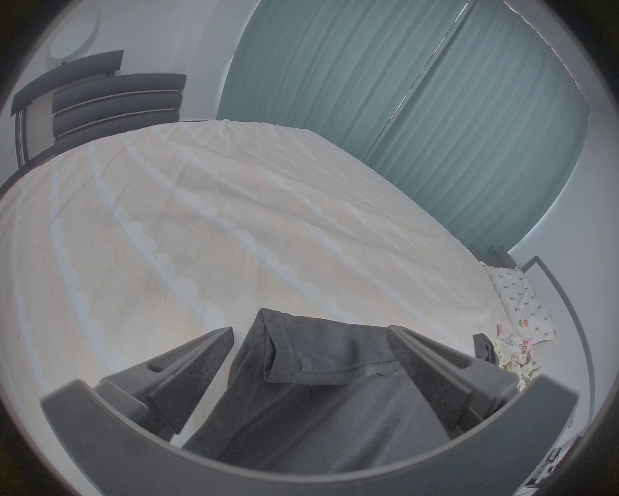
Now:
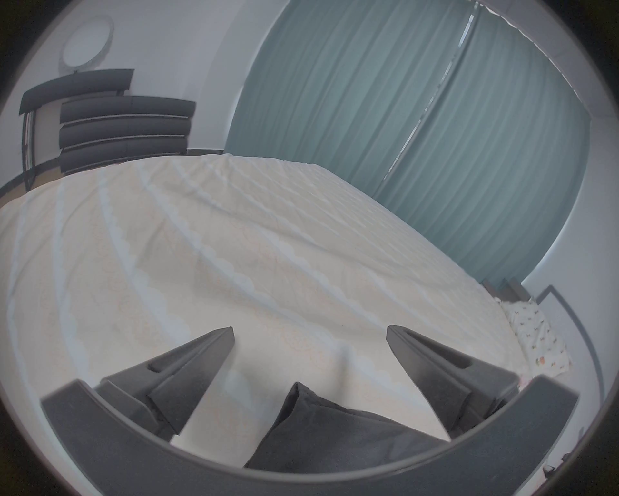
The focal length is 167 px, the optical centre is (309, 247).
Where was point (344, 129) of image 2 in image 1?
[335, 95]
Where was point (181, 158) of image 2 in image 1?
[186, 123]
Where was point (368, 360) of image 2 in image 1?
[338, 249]
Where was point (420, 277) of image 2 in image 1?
[395, 220]
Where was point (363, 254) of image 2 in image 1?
[342, 194]
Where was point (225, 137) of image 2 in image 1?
[216, 107]
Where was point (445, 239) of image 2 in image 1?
[433, 204]
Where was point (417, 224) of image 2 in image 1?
[406, 188]
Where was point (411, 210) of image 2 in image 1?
[401, 174]
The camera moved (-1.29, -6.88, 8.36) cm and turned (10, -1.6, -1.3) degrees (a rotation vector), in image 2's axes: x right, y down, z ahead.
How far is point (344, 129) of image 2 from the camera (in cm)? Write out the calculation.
In image 1: (335, 95)
Lens distortion: too large to triangulate
Depth by eye ≈ 114.3 cm
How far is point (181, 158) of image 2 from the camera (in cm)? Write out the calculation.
In image 1: (186, 123)
Lens distortion: too large to triangulate
Depth by eye ≈ 28.7 cm
